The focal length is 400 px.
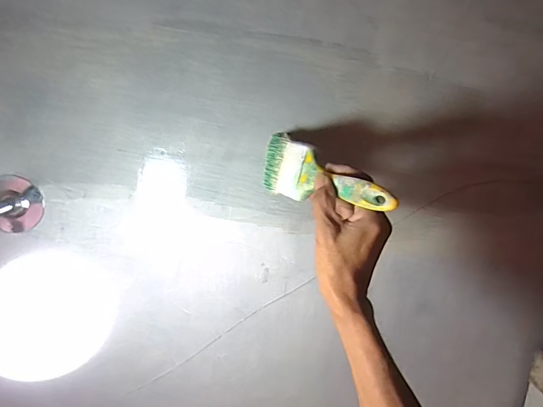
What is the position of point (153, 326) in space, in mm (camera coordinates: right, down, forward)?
(-157, 165, 551)

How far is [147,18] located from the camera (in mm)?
452

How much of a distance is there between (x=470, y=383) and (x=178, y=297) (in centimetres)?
48.0

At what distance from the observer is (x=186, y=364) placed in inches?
22.08

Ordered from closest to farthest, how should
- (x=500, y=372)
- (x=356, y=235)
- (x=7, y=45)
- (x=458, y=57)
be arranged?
(x=356, y=235), (x=7, y=45), (x=458, y=57), (x=500, y=372)

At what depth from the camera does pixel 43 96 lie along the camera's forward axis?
464mm

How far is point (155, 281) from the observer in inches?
21.04

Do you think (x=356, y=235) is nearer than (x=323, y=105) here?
Yes

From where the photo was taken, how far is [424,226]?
1.790ft

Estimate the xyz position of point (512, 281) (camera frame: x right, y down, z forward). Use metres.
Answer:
(0.385, 0.124, 0.609)

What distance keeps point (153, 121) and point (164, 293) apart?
0.726ft

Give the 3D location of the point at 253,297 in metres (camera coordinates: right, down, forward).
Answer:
(-0.024, 0.127, 0.544)

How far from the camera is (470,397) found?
624 mm

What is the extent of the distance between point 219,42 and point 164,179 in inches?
6.81

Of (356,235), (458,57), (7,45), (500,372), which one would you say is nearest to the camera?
(356,235)

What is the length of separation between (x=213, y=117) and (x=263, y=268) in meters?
0.205

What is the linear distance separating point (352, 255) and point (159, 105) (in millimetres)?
283

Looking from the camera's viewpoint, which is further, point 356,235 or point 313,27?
point 313,27

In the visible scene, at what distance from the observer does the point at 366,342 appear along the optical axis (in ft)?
1.122

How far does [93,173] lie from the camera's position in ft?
1.605

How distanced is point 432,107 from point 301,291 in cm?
30.1

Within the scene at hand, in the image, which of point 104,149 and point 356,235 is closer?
point 356,235

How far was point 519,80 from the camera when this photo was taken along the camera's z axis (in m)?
0.516
